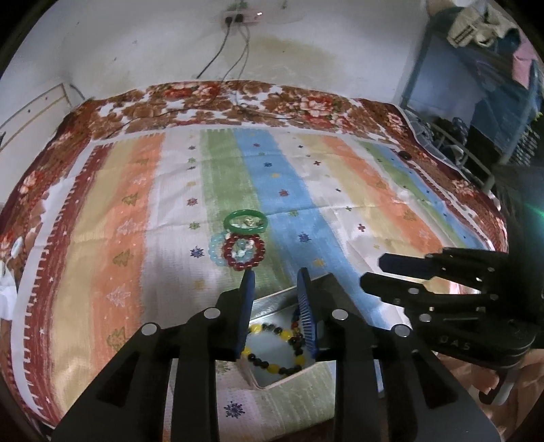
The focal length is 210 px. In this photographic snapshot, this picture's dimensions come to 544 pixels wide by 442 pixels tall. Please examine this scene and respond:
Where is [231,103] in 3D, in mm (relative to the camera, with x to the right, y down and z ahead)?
(-194, -528, 785)

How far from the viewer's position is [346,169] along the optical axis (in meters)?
0.58

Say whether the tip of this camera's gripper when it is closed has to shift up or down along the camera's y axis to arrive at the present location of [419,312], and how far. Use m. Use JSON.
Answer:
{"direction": "down", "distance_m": 0.018}

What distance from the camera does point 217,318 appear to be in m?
0.08

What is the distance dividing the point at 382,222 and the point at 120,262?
1.768ft

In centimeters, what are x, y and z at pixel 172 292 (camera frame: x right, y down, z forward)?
(-14.4, 9.4, 25.5)

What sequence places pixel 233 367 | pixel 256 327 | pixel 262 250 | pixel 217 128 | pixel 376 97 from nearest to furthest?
pixel 233 367, pixel 256 327, pixel 262 250, pixel 217 128, pixel 376 97

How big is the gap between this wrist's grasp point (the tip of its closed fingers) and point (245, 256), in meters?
0.20

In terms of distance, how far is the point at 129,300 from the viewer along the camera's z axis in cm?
22.6

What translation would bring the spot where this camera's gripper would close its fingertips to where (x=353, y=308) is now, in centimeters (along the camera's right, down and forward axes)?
(9.5, 6.7, 9.6)

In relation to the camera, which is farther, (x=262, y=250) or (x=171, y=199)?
(x=171, y=199)

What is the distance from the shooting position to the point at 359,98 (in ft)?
3.42

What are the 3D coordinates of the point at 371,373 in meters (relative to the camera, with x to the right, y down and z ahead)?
(0.030, 0.046, 0.048)

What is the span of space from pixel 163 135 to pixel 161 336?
0.65m

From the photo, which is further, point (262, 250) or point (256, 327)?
point (262, 250)

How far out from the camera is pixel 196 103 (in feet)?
2.40

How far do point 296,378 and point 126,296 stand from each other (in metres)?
0.25

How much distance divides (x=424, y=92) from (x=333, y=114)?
3.088ft

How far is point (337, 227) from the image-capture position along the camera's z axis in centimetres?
41.0

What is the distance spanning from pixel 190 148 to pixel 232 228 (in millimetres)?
315

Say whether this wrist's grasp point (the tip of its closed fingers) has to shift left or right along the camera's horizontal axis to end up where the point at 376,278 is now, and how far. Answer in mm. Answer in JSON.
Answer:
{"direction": "right", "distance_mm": 76}

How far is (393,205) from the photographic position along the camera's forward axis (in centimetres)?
51.2

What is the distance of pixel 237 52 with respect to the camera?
756 millimetres

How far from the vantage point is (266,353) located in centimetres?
22.6

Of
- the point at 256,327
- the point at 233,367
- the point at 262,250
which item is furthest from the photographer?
the point at 262,250

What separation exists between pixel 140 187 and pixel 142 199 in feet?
0.13

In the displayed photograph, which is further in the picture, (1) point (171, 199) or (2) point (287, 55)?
(2) point (287, 55)
